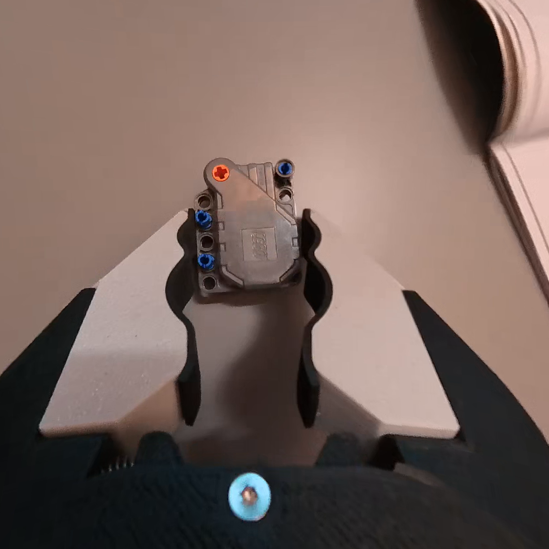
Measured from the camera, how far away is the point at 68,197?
147 millimetres

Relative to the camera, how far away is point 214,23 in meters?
0.160

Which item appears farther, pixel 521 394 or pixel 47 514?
pixel 521 394

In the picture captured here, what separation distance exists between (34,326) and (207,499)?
0.417 ft

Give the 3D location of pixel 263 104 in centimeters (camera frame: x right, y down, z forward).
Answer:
(-0.6, -7.9, 16.0)

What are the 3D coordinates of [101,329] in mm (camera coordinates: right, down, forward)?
(-39, 12, 79)

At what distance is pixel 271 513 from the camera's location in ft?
0.168

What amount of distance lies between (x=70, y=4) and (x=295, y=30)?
0.349 feet

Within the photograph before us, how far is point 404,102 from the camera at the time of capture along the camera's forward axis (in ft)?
0.550

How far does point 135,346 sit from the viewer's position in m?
0.076

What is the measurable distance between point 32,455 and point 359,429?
55 millimetres

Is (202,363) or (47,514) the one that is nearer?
(47,514)

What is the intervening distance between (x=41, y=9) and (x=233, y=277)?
0.156 meters

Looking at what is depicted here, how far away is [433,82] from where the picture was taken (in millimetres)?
170

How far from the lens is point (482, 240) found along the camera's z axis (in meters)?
0.167

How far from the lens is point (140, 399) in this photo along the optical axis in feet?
0.218

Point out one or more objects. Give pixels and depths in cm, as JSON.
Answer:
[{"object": "grey table", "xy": [52, 48], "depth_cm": 15.0}, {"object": "grey Lego motor block", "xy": [254, 236], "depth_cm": 13.0}]
